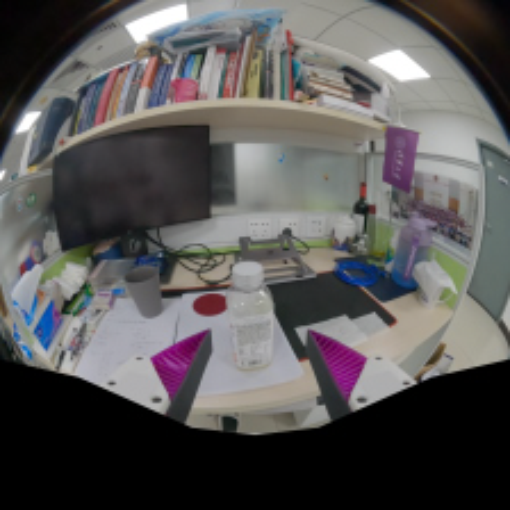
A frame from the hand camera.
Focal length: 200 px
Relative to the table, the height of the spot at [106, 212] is 24.3 cm.
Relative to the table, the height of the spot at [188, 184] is 27.7 cm.
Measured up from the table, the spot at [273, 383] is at 0.0 cm.
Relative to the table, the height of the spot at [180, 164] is 34.3 cm.
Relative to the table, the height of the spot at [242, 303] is 15.0 cm.
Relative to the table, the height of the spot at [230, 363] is 0.0 cm.
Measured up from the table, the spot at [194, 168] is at 32.5 cm.
